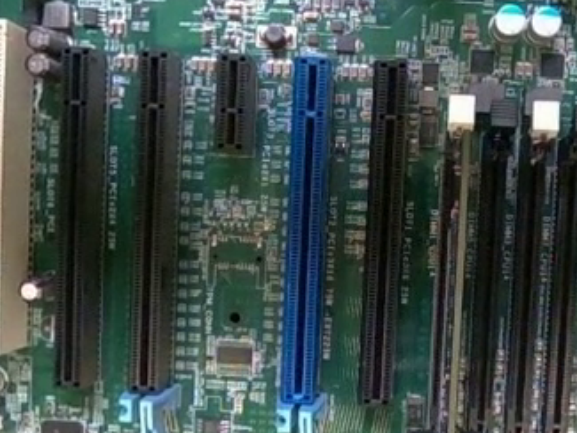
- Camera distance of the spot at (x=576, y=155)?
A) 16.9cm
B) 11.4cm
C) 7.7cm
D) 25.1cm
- A
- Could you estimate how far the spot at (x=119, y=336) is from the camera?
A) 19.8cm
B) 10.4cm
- A
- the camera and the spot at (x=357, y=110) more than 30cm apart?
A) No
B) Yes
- A
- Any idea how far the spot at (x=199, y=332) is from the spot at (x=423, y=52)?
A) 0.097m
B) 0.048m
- A
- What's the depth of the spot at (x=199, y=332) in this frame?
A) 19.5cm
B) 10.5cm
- A
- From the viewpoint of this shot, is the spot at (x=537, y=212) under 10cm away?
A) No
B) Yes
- A
